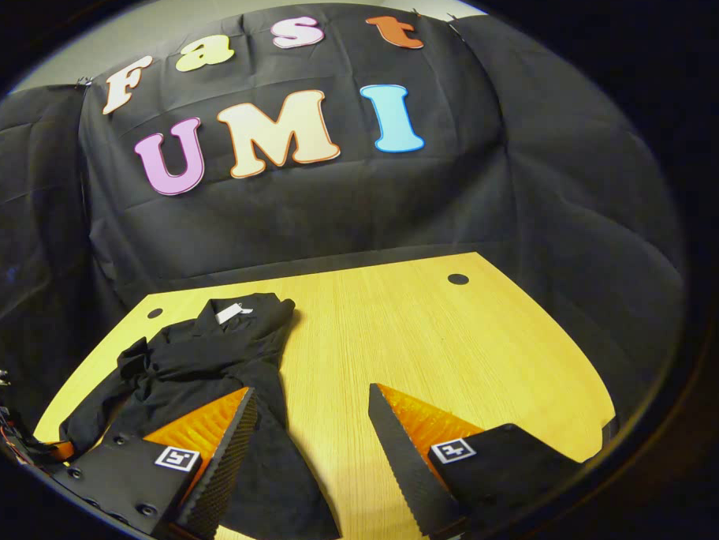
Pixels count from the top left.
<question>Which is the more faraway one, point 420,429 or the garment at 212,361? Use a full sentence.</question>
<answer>Of point 420,429 and the garment at 212,361, the one with the larger depth is the garment at 212,361.</answer>
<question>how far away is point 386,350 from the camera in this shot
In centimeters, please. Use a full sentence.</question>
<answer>Relative to the camera, point 386,350 sits at a depth of 38.9 centimeters.</answer>
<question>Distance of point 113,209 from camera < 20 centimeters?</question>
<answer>no</answer>
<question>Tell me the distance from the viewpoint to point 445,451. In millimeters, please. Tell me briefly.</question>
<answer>The depth of point 445,451 is 65 millimeters.</answer>
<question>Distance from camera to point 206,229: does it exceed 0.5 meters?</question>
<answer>yes</answer>
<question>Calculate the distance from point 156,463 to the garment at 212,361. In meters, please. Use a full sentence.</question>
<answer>The vector from point 156,463 to the garment at 212,361 has a length of 0.340 meters.</answer>
